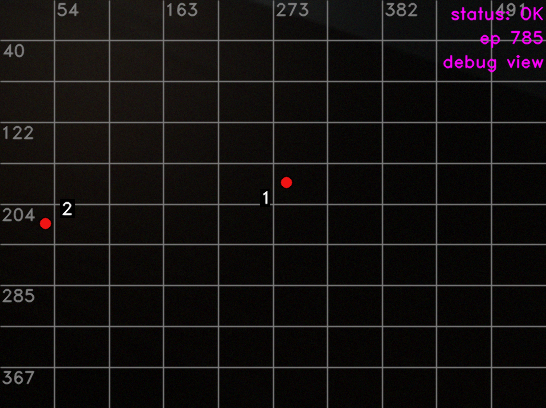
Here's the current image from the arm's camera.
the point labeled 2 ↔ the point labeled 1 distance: 120 millimetres.
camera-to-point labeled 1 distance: 446 millimetres.
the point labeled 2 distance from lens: 383 millimetres.
